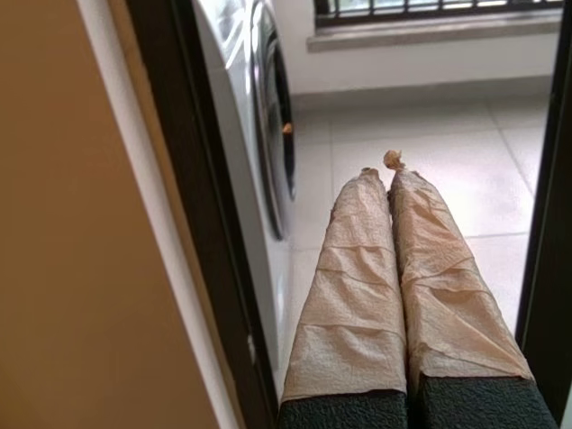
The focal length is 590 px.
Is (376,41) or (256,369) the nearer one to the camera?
(256,369)

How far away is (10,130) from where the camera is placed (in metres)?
0.444

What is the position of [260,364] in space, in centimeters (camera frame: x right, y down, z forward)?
(-3.0, 19.2, 75.0)

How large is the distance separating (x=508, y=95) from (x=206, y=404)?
5.785 ft

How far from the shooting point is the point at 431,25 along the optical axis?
1.966 metres

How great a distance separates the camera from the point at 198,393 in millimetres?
622

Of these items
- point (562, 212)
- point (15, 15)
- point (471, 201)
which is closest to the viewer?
point (15, 15)

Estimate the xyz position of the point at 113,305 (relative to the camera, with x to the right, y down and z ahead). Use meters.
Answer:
(-0.155, 0.083, 0.546)

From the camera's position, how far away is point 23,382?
605mm

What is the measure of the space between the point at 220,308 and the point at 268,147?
1.506 ft

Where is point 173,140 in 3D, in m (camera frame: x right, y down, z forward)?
(-0.100, -0.067, 0.542)

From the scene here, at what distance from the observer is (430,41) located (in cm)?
196.4

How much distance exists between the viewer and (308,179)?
185.7 centimetres

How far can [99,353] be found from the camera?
0.581m

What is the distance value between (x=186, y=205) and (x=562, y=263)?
45.2 cm

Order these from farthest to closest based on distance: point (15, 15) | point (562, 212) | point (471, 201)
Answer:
point (471, 201) → point (562, 212) → point (15, 15)

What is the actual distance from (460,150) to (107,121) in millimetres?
1580

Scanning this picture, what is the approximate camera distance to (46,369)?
0.593 metres

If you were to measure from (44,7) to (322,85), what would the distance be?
68.96 inches

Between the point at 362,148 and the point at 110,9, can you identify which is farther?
the point at 362,148

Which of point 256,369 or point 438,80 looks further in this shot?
point 438,80

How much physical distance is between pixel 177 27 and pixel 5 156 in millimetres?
167

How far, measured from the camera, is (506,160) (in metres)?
1.782
